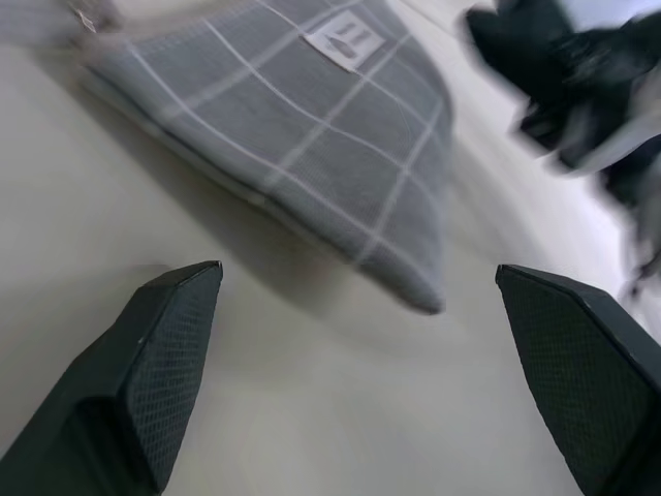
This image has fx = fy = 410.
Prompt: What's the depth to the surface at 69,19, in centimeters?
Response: 10.6

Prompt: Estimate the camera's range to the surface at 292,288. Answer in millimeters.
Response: 117

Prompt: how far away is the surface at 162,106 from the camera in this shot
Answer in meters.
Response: 0.105

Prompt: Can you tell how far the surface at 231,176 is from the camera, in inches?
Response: 4.2

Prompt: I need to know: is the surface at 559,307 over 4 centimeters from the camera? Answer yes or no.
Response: yes

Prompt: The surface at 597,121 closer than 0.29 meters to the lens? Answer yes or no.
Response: yes

